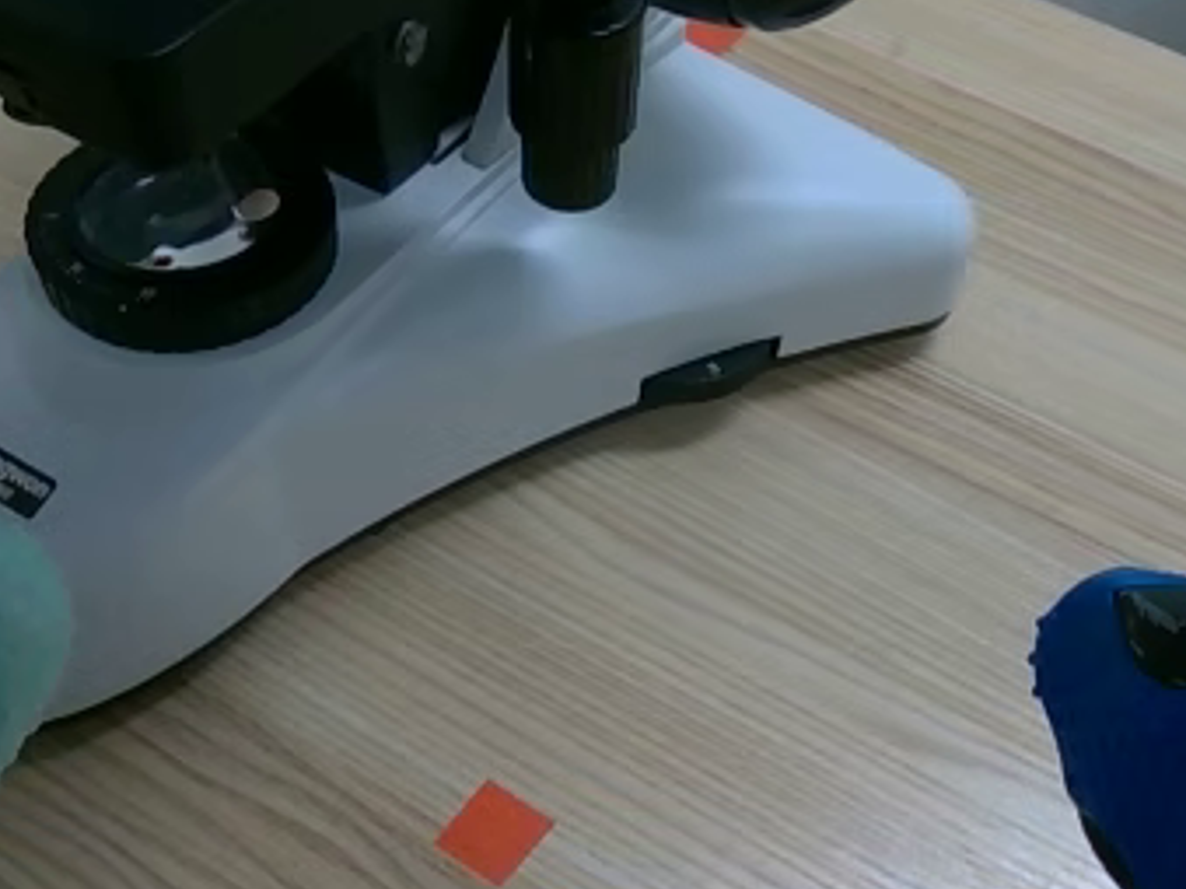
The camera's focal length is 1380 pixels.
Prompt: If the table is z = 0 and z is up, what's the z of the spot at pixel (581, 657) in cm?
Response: 0 centimeters

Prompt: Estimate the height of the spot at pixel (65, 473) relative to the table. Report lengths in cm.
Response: 6 centimeters

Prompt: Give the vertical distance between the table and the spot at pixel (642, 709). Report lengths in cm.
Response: 0 centimeters

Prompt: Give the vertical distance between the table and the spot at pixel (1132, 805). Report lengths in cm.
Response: 19 centimeters

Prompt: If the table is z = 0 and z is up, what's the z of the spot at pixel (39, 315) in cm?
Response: 7 centimeters

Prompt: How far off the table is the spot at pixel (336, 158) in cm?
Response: 8 centimeters

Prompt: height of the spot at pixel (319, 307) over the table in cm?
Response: 7 centimeters

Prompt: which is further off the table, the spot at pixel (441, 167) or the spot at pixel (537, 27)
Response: the spot at pixel (537, 27)

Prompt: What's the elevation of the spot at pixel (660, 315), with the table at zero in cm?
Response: 4 centimeters

